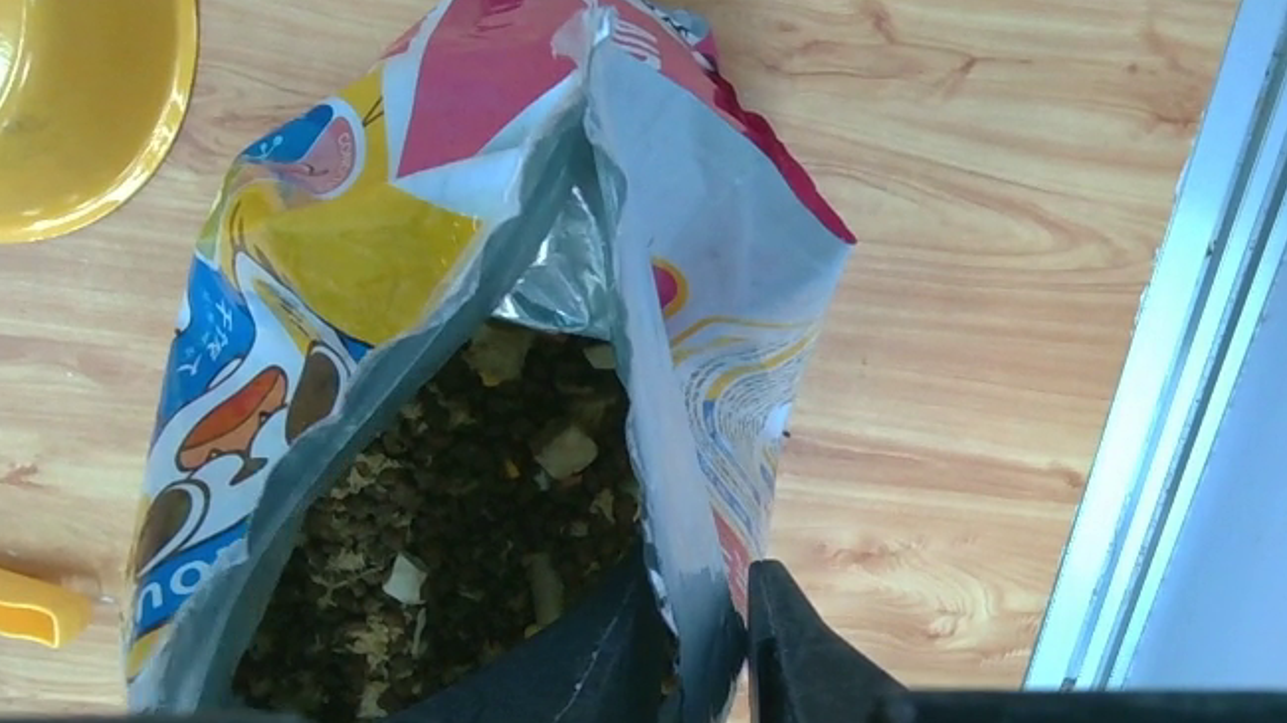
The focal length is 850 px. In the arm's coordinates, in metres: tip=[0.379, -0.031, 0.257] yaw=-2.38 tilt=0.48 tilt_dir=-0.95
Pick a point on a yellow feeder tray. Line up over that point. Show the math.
Yellow feeder tray: at (42, 123)
Where the gripper would land: (702, 567)
Gap right in the image ≈ -0.232 m
Gap up in the image ≈ 0.074 m
Image right, in the arm's axes = (cos(yaw), sin(yaw)) = (cos(-2.38), sin(-2.38)) = (-0.724, -0.690)
Image up, in the arm's axes = (-sin(yaw), cos(yaw)) = (0.690, -0.724)
Move = gap right * image right + gap up * image up = -0.232 * (-0.724, -0.690) + 0.074 * (0.690, -0.724) = (0.219, 0.107) m
Target = tip + move = (0.379, -0.031) + (0.219, 0.107) = (0.598, 0.076) m
Length of the move = sqrt(0.219^2 + 0.107^2) = 0.244 m
Already lined up (within 0.02 m)? 0.244 >= 0.02, so no
